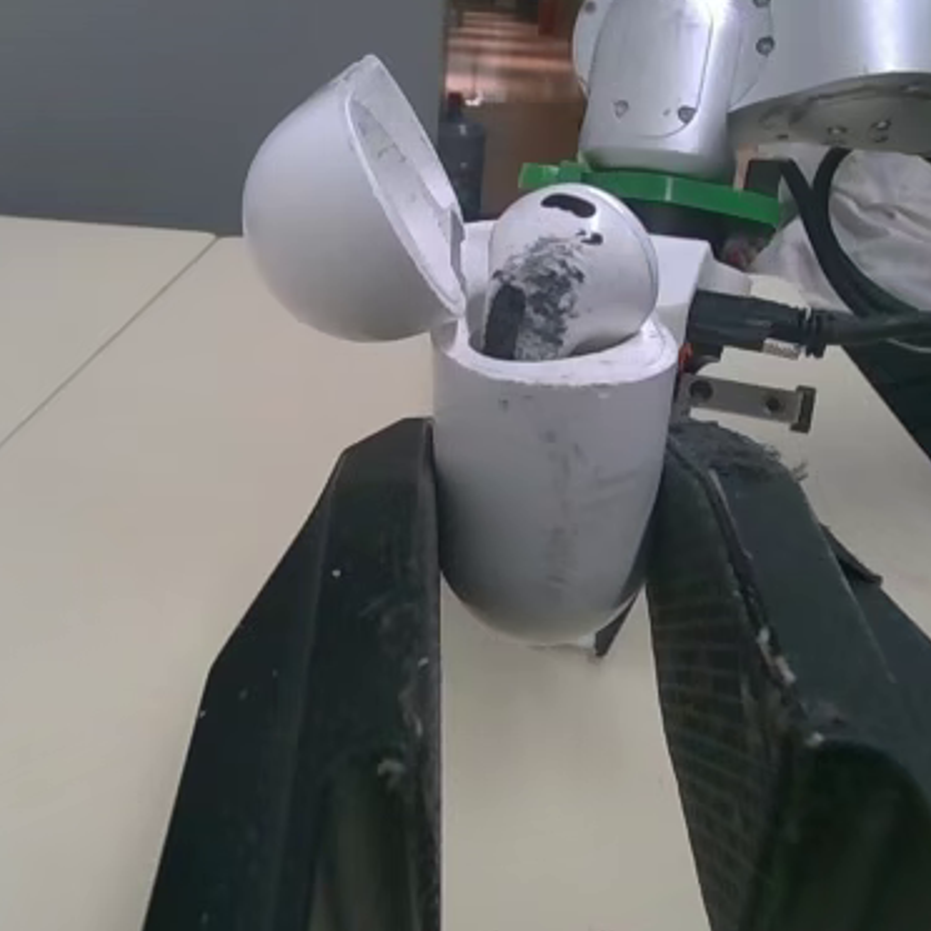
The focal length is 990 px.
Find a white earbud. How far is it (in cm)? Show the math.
Position in the image: (571, 289)
Opposite edges: (491, 272), (656, 272)
Apparent span = 656 - 491 = 165 px
Physical span ≈ 1.4 cm
Distance = focal length × physical span / apparent span = 990 × 1.4 / 165 = 8.4 cm
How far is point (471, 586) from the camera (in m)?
0.085
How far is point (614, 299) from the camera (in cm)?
7.9
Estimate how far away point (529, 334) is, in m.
0.078
